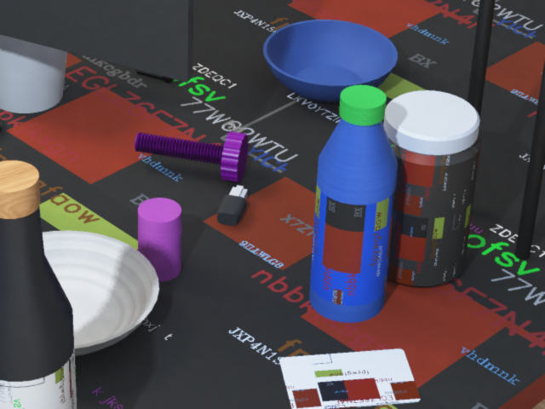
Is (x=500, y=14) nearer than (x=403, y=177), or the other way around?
(x=403, y=177)

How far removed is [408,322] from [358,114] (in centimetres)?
16.9

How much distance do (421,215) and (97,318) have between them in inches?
9.25

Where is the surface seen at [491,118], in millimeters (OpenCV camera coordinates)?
(184, -73, 1369)

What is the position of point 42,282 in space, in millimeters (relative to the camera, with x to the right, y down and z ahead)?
(-125, 42, 882)

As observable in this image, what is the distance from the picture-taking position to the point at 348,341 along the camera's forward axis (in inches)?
44.04

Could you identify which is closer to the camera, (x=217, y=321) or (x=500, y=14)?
(x=217, y=321)

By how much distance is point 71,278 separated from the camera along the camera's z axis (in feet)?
3.787

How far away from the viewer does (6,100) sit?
1341mm

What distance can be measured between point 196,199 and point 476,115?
0.244 m

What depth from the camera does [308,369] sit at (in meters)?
1.091

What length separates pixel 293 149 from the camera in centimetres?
131.7

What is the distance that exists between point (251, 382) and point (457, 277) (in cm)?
19.2

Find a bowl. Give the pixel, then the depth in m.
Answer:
(329,57), 1.427 m

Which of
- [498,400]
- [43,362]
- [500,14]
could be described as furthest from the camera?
[500,14]

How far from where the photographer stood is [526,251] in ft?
3.938

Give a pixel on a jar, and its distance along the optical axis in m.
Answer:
(431, 186), 1.114 m

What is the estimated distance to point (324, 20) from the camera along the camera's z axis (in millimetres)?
1427

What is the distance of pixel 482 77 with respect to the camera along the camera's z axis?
3.882 ft
